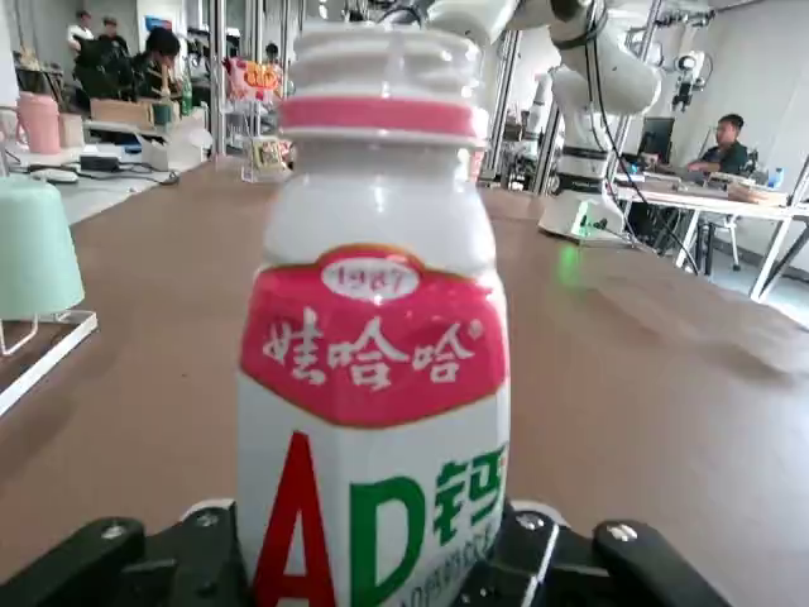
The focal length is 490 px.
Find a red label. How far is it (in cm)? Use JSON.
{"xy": [369, 338], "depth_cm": 7.8}
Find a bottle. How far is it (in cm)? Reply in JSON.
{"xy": [374, 372], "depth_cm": 7.9}
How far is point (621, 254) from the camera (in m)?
1.094
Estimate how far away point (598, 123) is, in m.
1.099
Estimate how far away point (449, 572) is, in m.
0.096
